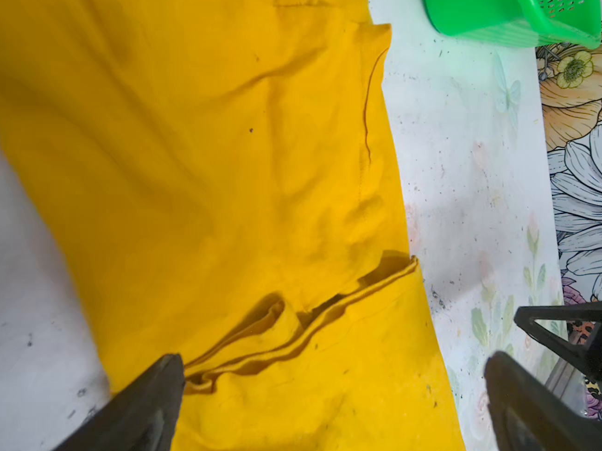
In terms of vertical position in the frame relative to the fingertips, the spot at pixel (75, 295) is further up.
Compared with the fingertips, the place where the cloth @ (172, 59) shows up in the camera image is higher.
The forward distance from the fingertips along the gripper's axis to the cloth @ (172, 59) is 91 mm.
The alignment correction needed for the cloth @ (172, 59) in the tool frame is 72 mm to the left and 75 mm up.
